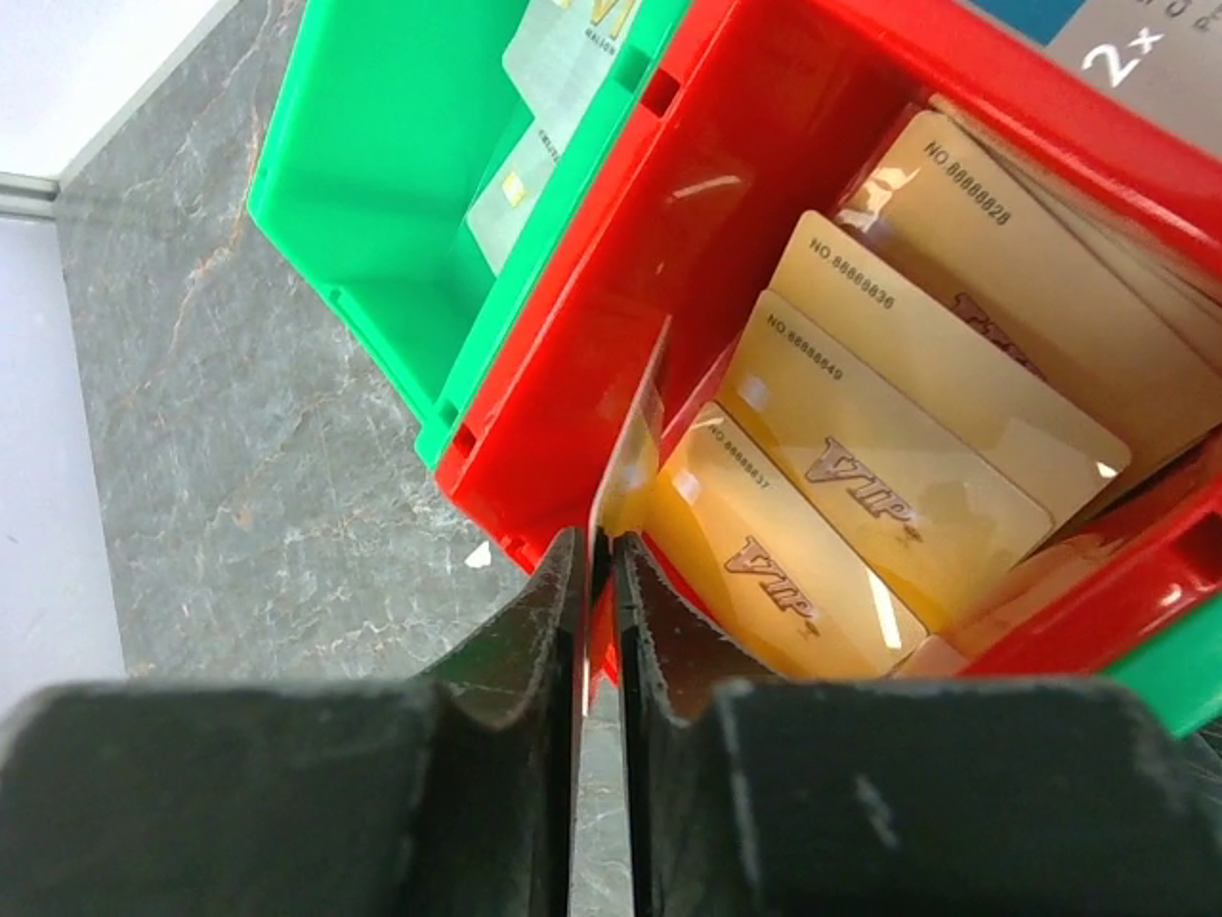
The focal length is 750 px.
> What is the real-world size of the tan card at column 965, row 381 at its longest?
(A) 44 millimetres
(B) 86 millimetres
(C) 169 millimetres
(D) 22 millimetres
(B)
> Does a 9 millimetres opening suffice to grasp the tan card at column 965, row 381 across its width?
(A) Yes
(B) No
(B)
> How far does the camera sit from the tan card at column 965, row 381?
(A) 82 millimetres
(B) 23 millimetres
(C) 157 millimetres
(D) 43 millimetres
(C)
